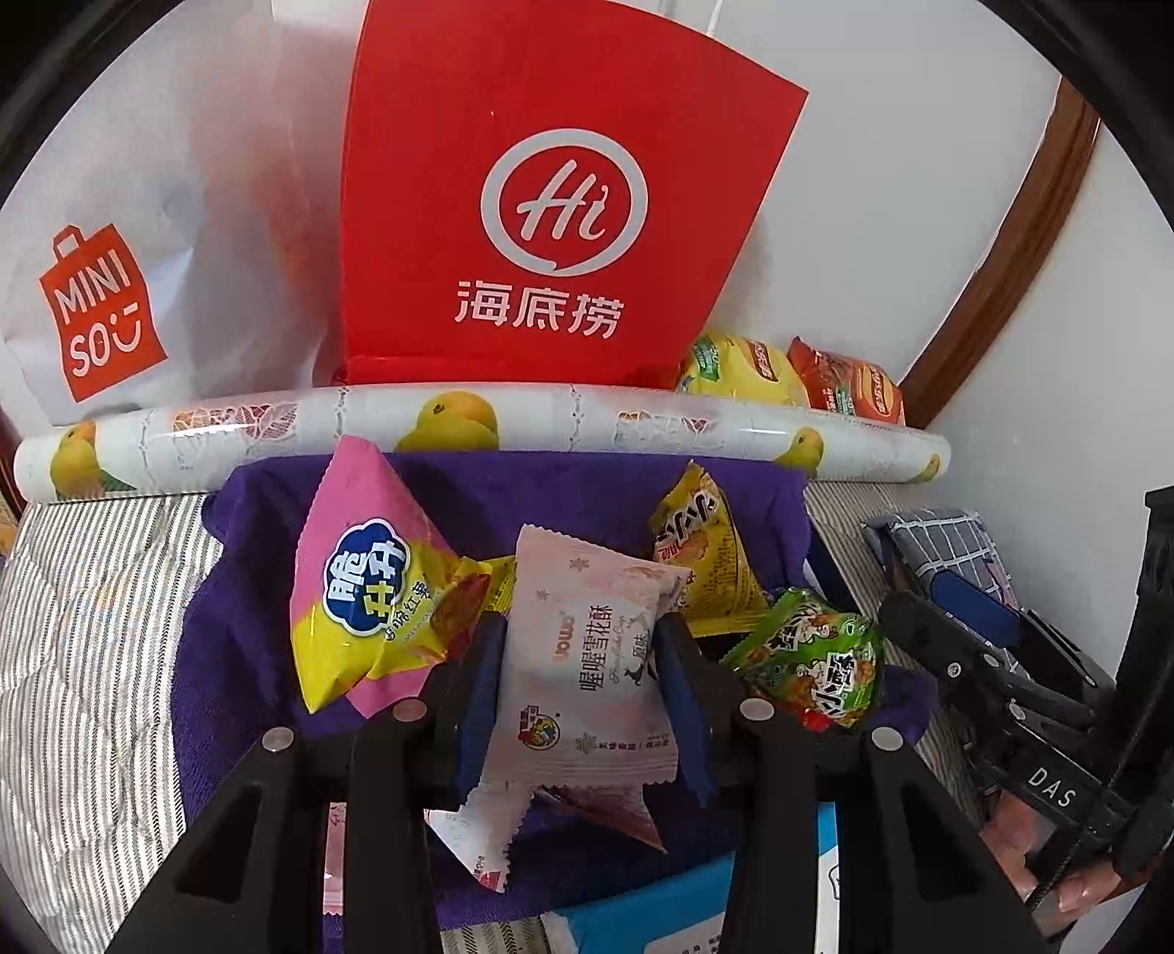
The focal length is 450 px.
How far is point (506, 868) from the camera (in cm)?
10.0
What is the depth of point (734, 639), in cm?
20.6
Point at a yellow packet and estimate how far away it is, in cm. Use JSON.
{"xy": [723, 597], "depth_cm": 20.2}
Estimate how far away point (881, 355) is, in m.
0.474
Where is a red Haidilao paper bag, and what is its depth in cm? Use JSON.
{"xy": [556, 173], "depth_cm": 17.1}
